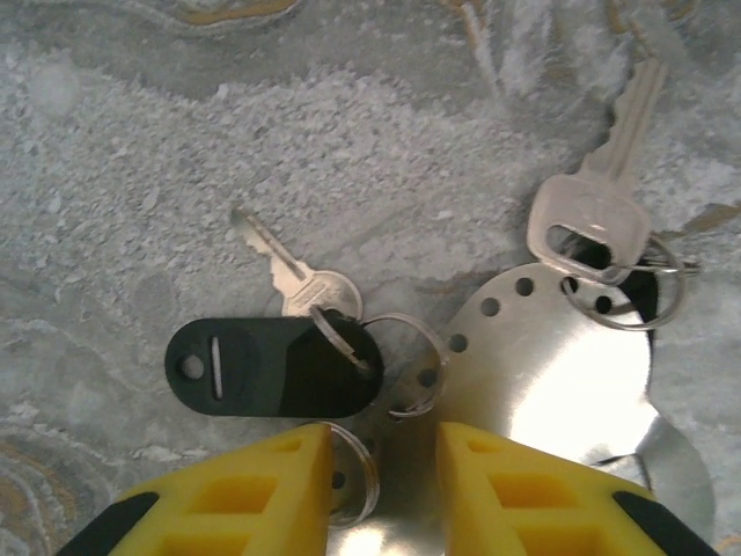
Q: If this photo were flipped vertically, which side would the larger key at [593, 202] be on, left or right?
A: right
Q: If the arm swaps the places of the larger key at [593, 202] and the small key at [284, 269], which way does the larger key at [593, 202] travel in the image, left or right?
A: left
